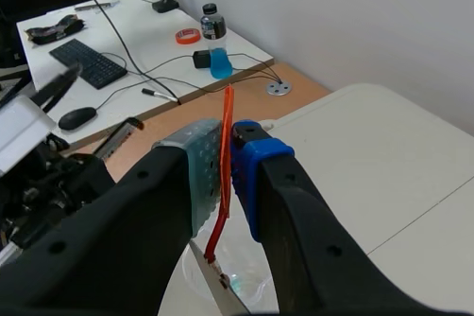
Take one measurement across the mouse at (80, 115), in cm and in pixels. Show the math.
Actual size: about 11.0 cm
Opposite edges: (59, 127), (96, 108)
Size in pixels = sqrt((96 - 59)^2 + (127 - 108)^2) = 42 px
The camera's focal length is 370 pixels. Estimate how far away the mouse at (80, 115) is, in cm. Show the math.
Depth = focal length * actual size / size in pixels = 370 * 11.0 / 42 = 96.9 cm
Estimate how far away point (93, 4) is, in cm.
177.1
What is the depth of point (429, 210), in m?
0.46
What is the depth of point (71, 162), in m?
0.28
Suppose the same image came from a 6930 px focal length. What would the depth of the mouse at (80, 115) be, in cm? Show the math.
Depth = focal length * actual size / size in pixels = 6930 * 11.0 / 42 = 1815.0 cm
